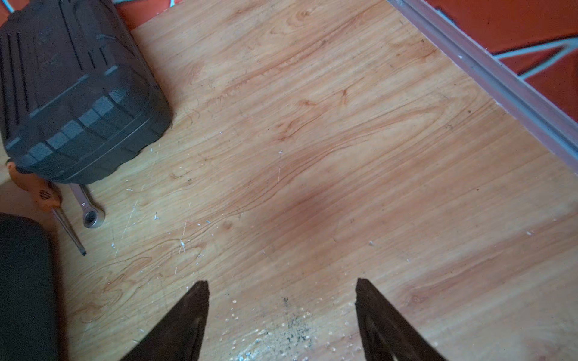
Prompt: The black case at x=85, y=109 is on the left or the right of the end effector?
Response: Left, as far as I can tell.

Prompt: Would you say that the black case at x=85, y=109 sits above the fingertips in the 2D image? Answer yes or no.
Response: Yes.

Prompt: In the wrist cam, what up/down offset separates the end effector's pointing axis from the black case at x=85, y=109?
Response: Looks like 57mm up.

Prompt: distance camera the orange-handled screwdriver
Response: Estimated at 227mm.

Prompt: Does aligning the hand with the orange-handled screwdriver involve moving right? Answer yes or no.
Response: No

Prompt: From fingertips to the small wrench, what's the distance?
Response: It's 238mm.

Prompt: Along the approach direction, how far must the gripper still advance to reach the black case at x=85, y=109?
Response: 119mm in the pointing direction.

